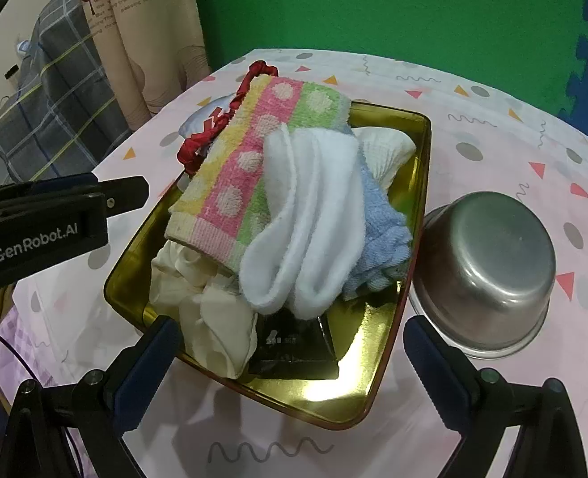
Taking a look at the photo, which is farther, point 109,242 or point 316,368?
point 109,242

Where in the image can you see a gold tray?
[364, 387]

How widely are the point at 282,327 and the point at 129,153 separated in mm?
349

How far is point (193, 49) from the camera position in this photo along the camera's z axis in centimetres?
49.1

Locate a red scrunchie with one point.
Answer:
(221, 123)

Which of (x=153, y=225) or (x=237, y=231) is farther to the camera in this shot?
(x=153, y=225)

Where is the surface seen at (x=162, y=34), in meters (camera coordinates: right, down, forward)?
(-0.252, -0.394, 0.377)

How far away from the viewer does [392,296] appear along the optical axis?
167mm

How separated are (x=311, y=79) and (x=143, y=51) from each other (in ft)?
1.055

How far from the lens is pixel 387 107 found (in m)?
0.213

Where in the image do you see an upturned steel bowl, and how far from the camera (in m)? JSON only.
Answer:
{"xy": [485, 271], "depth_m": 0.128}

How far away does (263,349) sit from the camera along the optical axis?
147 millimetres

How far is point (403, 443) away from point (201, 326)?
0.136 meters

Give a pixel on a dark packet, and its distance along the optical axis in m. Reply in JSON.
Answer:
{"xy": [293, 346], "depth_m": 0.147}

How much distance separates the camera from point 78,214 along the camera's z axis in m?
0.071

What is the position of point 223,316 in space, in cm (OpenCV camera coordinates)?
(-3.8, 4.1, 14.0)

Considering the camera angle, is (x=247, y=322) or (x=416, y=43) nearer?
(x=247, y=322)

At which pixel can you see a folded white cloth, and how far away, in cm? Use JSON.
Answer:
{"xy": [306, 221], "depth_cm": 10.4}

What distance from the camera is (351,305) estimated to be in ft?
0.558

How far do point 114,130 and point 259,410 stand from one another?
80.9 cm

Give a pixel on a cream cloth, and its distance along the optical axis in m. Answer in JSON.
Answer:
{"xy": [213, 315], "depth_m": 0.140}

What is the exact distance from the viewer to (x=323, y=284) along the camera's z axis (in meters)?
0.110

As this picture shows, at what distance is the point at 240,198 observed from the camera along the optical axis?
0.442 feet
